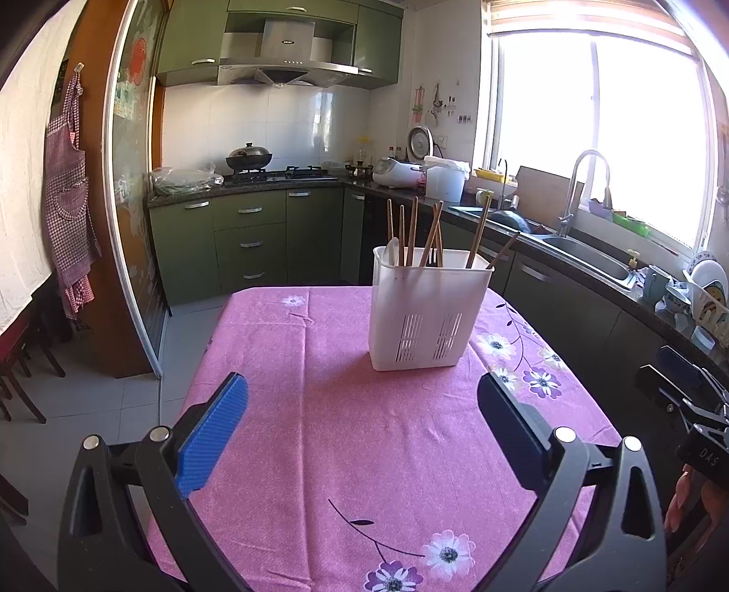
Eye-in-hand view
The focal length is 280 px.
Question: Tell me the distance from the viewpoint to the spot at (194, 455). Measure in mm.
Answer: About 64 millimetres

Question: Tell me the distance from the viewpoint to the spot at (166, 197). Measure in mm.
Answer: About 1271 millimetres

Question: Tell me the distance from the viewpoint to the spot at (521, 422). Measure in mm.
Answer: About 74 millimetres

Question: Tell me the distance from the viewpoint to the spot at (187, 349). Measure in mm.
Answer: About 1346 millimetres

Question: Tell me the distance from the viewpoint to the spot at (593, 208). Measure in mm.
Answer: About 896 millimetres

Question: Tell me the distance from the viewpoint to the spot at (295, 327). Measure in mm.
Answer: About 449 millimetres

